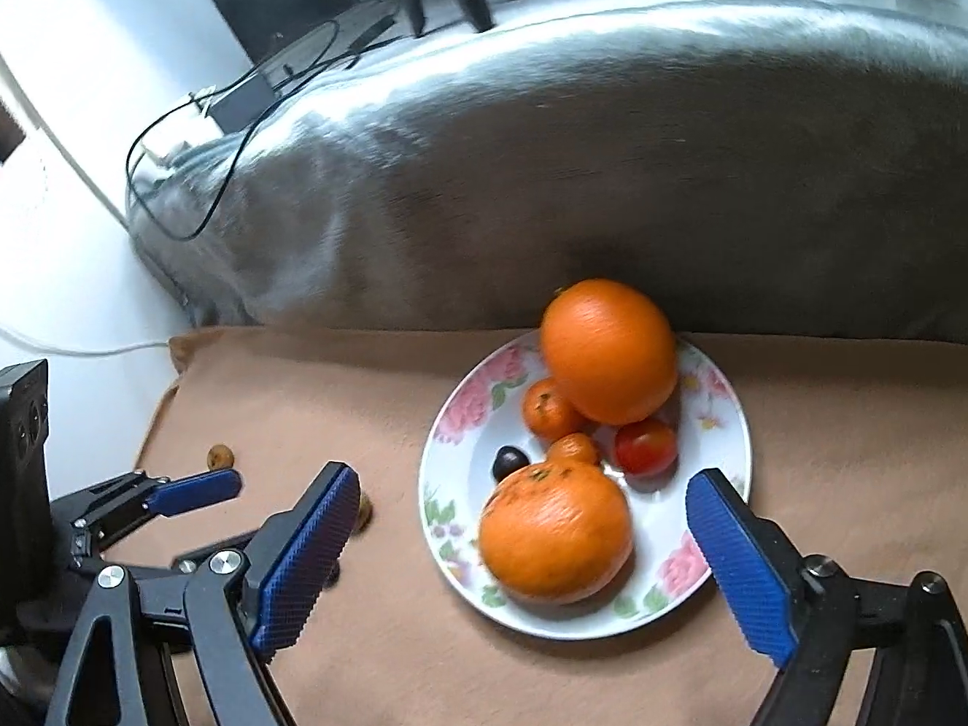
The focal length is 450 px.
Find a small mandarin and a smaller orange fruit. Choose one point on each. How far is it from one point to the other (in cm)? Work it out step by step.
Small mandarin: at (548, 408), depth ~ 24.5 cm
Smaller orange fruit: at (575, 447), depth ~ 23.6 cm
Difference across the image ~ 2.5 cm
Depth difference = 24.5 - 23.6 = 0.9 cm
Total distance = sqrt(difference across the image**2 + depth difference**2) = sqrt(2.5**2 + 0.9**2) = 2.7 cm
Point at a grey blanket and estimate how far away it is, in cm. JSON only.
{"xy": [662, 165], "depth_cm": 17.0}
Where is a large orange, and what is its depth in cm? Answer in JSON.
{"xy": [608, 348], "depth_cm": 20.2}
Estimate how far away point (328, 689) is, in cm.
21.6
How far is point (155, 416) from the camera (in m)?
0.437
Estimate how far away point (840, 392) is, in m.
0.208
